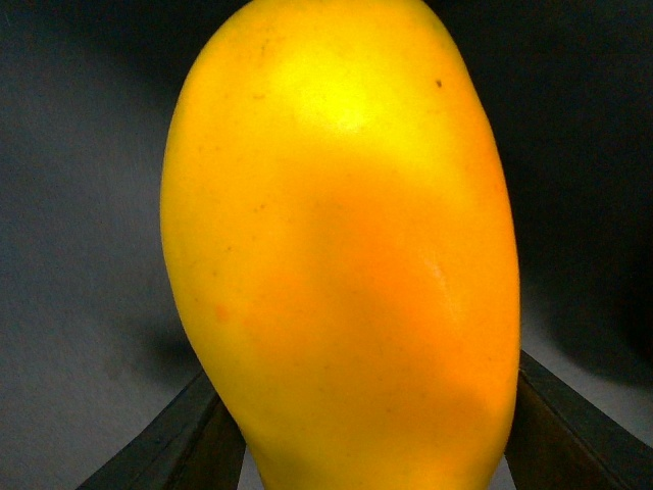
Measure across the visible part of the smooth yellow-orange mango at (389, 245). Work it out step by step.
True size ≈ 6.1 cm
Opposite edges: (162, 245), (515, 245)
Size in the image = 515 − 162 = 353 px
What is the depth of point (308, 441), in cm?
6.6
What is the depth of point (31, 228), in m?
0.118
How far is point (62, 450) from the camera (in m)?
0.126
